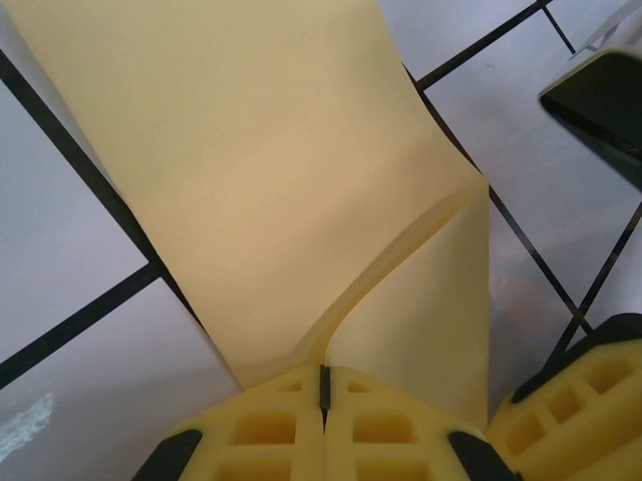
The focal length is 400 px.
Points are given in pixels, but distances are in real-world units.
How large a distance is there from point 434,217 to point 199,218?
7.1 cm

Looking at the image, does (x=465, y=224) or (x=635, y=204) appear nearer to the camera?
(x=465, y=224)

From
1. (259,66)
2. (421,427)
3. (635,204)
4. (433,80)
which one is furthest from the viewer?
(635,204)

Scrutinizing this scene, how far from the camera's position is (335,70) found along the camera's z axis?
0.399ft

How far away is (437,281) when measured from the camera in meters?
0.12

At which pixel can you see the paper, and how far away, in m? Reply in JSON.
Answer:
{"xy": [251, 181], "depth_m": 0.101}

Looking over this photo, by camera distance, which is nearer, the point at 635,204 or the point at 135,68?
the point at 135,68

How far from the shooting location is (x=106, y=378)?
0.08 meters

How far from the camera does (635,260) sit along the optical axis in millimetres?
165

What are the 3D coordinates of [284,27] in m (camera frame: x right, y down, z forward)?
(-0.010, -0.064, 0.117)

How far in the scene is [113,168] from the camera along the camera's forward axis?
0.292ft

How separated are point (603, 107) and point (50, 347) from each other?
0.12 m

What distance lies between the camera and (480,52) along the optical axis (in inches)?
6.04

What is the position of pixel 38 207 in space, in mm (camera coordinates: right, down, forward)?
(-58, -7, 81)

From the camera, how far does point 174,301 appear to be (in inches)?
3.47

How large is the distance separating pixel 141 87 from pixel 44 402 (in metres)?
0.07

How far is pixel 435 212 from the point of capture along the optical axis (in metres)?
0.12

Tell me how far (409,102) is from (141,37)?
0.268 ft
